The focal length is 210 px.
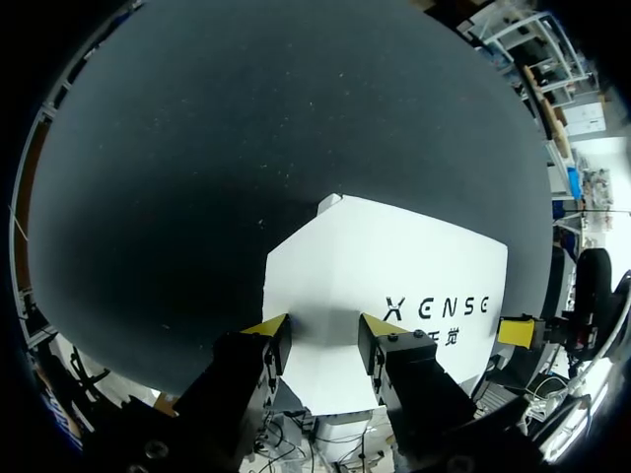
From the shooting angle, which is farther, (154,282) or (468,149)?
(468,149)

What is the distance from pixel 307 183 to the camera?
14.8cm

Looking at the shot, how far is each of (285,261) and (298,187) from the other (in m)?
0.057

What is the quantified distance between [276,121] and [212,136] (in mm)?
52

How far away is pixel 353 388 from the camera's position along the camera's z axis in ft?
0.367

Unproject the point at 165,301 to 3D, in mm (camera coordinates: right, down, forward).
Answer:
(-124, 45, 122)

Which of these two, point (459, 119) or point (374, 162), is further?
point (459, 119)

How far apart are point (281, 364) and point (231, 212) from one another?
0.341 ft

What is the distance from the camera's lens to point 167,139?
117mm

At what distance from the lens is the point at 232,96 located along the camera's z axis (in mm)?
129

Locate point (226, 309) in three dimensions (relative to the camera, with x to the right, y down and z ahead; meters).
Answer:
(-0.072, 0.049, 0.136)

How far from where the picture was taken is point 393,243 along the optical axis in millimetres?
127

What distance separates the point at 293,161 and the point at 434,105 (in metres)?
0.188

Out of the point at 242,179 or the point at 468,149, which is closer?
the point at 242,179

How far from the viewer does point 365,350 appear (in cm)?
9.5

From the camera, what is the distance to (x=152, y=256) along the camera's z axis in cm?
11.9

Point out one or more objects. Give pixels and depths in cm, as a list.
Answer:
- box [395, 266]: 12.7 cm

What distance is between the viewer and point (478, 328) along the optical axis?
0.492 feet
